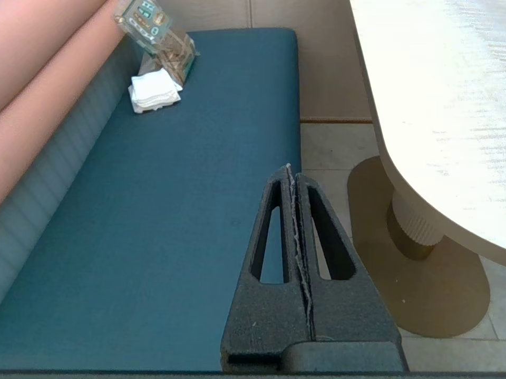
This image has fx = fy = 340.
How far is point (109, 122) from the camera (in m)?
1.01
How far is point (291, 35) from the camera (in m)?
1.37
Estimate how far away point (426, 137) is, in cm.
39.4
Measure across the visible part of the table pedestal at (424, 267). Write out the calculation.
Actual span ≈ 76.8 cm
Endpoints: (366, 160), (461, 333)
Span in the image = √((461 - 366)² + (333 - 160)²) = 197 px
